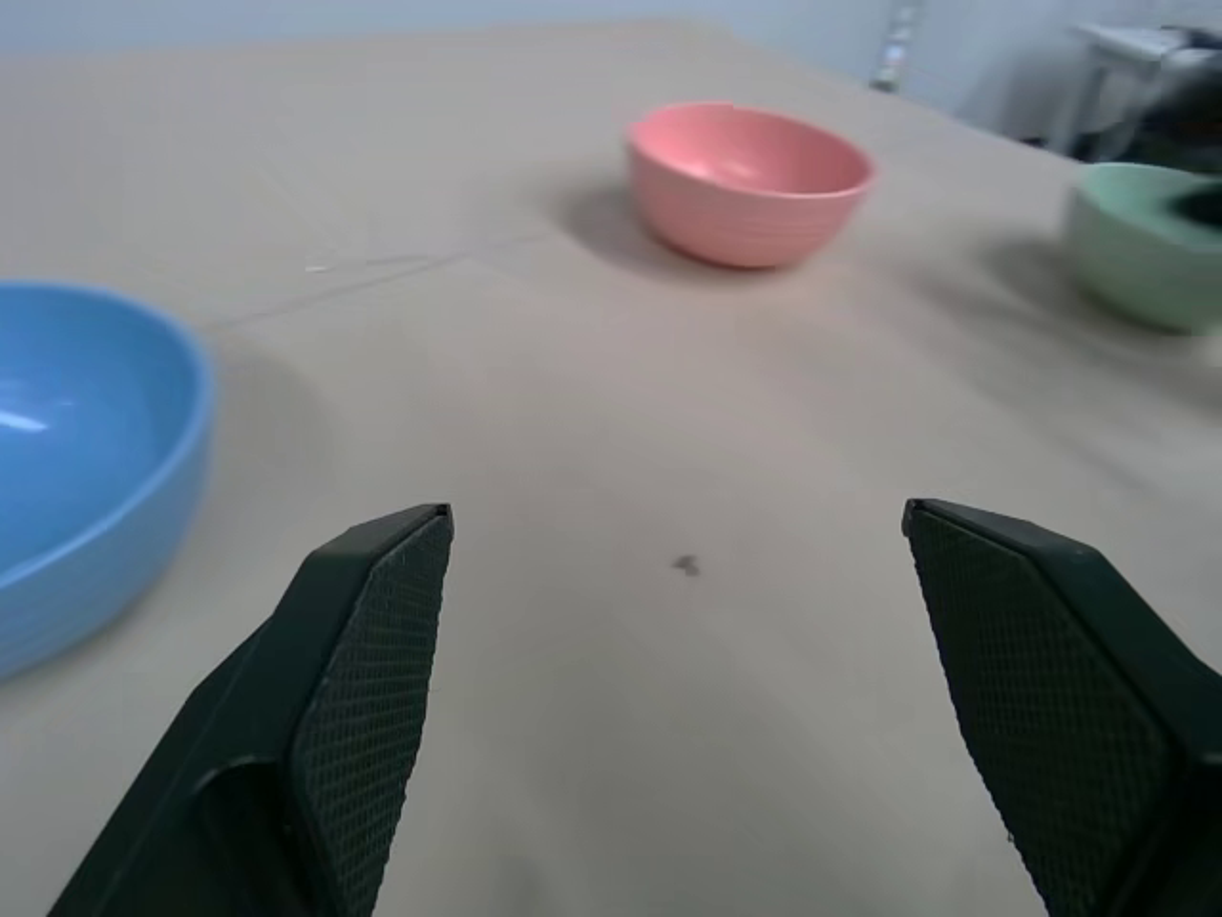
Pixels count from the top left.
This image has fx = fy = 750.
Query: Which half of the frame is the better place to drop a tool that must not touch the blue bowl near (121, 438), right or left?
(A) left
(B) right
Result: (B)
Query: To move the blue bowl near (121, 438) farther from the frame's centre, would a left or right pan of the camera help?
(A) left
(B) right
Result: (B)
